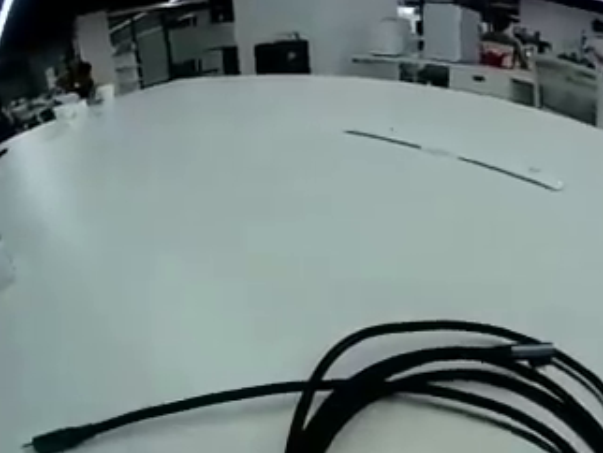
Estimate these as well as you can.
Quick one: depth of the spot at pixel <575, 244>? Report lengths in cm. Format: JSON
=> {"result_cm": 26.8}
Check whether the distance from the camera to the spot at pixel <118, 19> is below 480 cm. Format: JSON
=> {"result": false}
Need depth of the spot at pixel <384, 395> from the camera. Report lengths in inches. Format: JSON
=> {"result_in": 6.1}
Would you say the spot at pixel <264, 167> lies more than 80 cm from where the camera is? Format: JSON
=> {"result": false}
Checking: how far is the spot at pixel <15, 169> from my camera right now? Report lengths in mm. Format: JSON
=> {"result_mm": 746}
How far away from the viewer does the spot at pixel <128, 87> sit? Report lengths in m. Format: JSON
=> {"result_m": 6.674}
